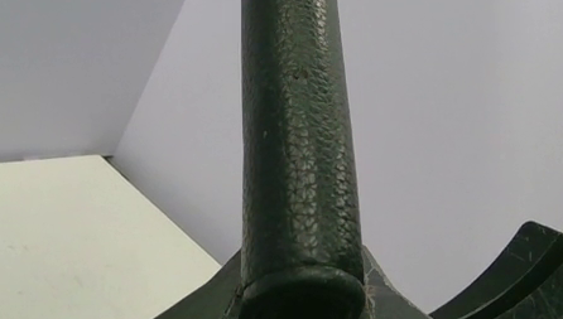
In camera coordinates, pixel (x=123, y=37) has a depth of eighty-nine centimetres.
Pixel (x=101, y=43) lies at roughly eighty-seven centimetres from the camera.
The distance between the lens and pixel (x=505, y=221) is seventy-three centimetres.
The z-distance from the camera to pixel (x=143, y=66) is ninety-seven centimetres.
